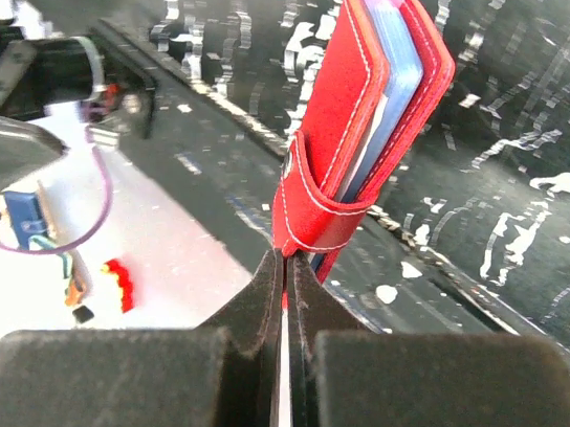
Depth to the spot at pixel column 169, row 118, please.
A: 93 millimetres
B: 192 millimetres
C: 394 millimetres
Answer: C
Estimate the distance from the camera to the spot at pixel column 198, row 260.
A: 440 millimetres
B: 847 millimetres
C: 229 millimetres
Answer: A
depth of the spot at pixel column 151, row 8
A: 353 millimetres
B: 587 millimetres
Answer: A
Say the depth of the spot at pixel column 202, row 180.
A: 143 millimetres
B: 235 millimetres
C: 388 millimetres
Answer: C
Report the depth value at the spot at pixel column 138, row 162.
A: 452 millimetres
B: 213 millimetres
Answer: A
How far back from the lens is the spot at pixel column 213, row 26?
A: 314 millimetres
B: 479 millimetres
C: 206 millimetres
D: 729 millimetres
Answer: A
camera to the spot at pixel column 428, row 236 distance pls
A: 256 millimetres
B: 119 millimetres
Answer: A
